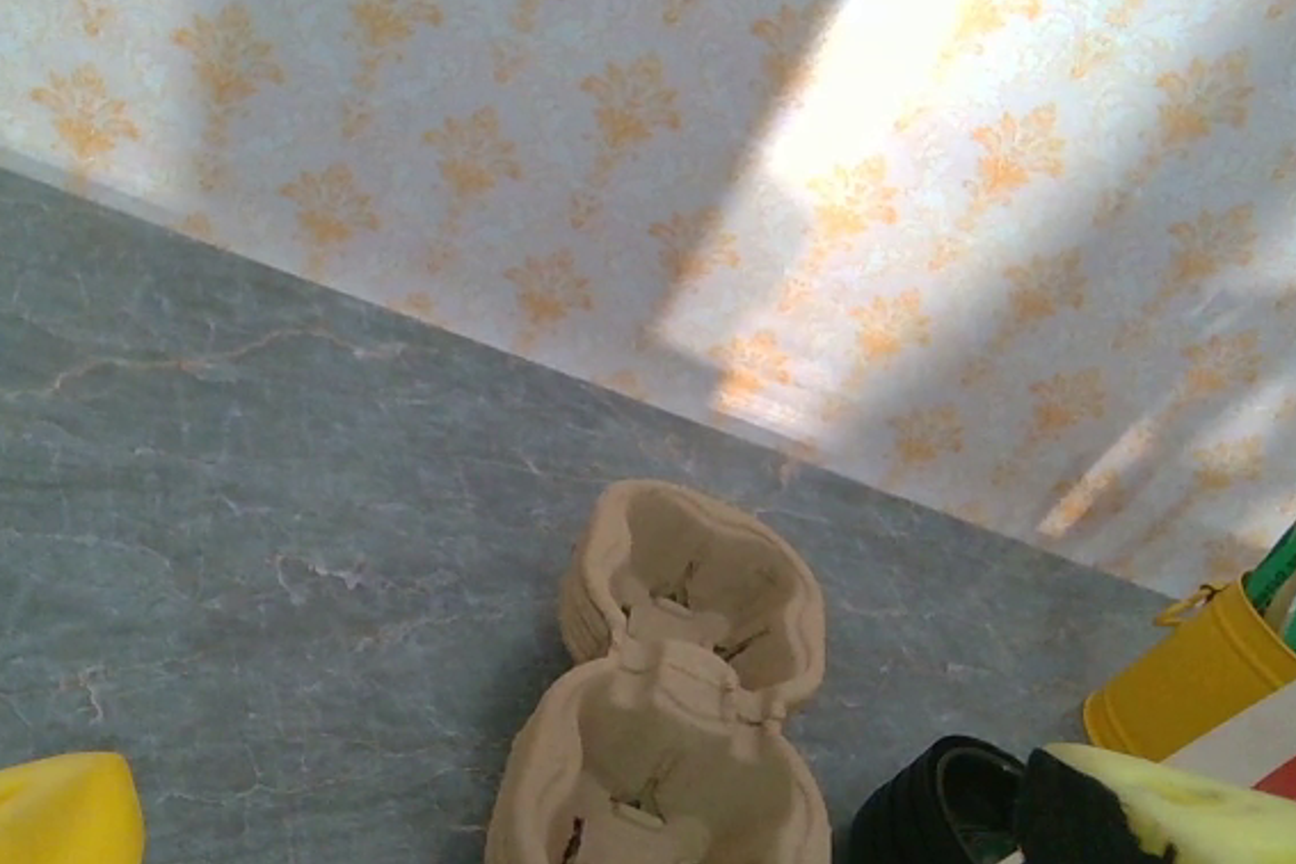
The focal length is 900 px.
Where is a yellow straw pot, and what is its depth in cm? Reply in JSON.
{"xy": [1224, 657], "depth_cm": 44.8}
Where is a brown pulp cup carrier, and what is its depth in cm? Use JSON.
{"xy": [659, 828], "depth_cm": 31.8}
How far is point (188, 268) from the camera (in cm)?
50.3
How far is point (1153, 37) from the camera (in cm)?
46.9
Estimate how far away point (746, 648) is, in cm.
38.4
